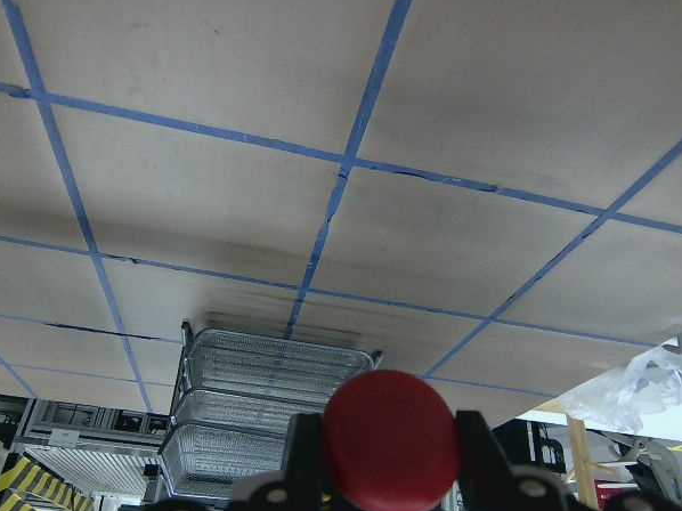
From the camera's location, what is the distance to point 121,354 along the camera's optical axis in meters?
0.875

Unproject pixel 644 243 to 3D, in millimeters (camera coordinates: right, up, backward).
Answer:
(293, 12, -507)

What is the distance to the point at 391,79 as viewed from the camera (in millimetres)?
364

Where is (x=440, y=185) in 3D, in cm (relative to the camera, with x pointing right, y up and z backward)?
(8.6, 6.1, -45.6)

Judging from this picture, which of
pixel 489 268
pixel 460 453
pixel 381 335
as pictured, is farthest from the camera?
pixel 381 335

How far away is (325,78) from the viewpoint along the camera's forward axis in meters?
0.368

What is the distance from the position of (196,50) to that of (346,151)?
0.444ft

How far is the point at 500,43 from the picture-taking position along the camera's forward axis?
334 mm

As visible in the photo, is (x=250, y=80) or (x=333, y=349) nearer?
(x=250, y=80)

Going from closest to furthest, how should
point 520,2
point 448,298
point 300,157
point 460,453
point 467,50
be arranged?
point 460,453, point 520,2, point 467,50, point 300,157, point 448,298

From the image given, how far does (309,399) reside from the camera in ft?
2.898

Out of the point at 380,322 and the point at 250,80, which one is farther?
the point at 380,322

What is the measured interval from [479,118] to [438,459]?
0.305 meters

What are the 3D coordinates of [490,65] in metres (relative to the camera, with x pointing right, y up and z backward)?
(0.099, 0.126, -0.349)

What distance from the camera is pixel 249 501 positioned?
0.110 m

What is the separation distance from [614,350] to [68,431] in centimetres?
170.5

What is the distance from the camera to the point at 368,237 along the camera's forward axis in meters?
0.533

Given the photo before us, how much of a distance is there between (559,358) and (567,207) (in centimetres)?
37.3

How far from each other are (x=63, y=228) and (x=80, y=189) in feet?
0.278

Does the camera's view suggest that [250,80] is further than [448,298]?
No

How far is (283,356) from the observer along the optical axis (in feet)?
2.567

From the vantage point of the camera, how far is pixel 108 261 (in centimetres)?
61.3

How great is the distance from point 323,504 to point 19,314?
2.467 feet
